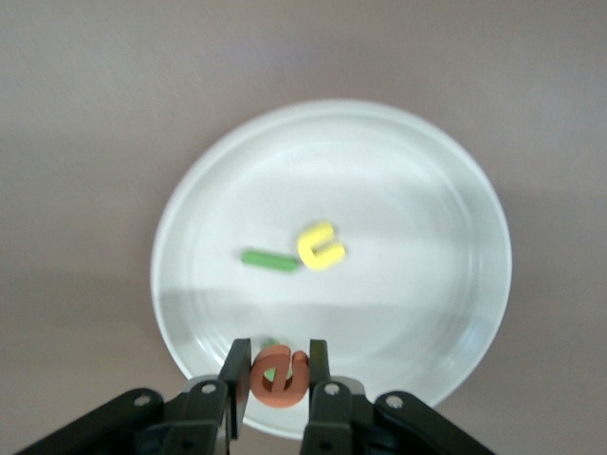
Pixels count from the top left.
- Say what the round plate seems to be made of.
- White plastic
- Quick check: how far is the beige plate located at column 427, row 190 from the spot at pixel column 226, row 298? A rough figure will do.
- About 13 cm
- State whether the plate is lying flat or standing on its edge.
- Lying flat
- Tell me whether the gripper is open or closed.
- Closed on an orange-brown piece
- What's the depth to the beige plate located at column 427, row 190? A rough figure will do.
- About 20 cm
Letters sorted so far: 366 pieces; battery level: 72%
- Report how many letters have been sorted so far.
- 366 pieces
